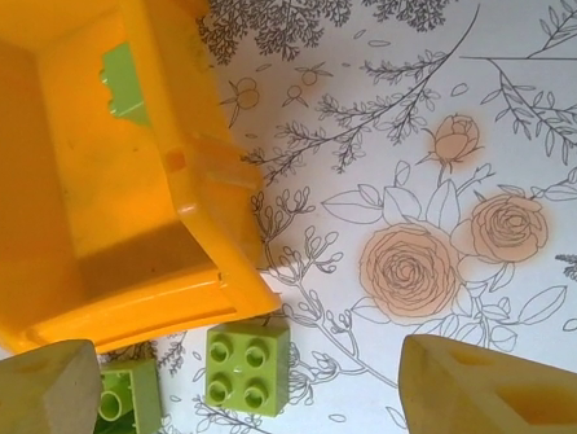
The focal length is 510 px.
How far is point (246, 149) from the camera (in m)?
0.236
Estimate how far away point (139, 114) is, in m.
0.227
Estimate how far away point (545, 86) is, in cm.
19.2
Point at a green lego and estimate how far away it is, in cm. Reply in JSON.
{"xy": [249, 362], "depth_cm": 20.5}
